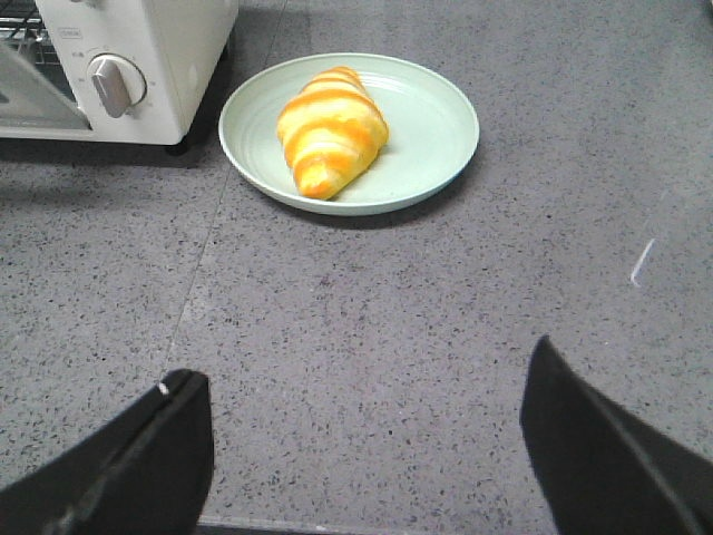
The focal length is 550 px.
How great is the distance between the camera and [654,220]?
38.8 centimetres

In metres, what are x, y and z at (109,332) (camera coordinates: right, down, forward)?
(-0.142, 0.046, 0.322)

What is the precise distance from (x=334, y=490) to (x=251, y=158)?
250mm

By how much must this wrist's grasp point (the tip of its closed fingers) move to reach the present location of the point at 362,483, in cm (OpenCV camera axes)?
(0.2, 7.8, 14.9)

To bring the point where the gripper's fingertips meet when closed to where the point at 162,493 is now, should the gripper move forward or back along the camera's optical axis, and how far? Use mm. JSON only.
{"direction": "back", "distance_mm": 25}

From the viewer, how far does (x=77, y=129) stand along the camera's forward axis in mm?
390

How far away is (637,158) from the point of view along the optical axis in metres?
0.435

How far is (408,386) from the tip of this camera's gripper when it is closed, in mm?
190

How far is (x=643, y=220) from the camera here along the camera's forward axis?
388 mm

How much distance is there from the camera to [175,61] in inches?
14.50

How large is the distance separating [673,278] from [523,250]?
3.68 inches

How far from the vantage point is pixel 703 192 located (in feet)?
1.342

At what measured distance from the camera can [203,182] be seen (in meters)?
0.411

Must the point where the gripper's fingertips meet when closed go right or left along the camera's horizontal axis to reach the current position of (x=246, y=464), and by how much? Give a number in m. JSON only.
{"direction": "left", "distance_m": 0.055}

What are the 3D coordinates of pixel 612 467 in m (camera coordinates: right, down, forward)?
(0.037, 0.031, 0.079)

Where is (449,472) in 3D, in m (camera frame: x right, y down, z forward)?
(0.047, 0.106, 0.270)

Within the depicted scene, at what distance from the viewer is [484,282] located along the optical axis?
0.349m

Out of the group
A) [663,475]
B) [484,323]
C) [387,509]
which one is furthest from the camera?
[484,323]

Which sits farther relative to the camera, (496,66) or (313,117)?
(496,66)

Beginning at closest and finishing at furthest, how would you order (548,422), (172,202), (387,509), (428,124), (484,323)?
(548,422), (387,509), (484,323), (172,202), (428,124)

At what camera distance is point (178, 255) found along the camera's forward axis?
0.361m

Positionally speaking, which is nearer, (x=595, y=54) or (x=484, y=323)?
(x=484, y=323)

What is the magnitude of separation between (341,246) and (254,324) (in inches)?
3.19

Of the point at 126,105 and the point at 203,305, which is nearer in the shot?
the point at 203,305

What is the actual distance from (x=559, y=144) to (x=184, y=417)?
41.7 centimetres

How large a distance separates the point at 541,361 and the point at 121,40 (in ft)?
1.061

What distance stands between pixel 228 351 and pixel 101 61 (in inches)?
7.70
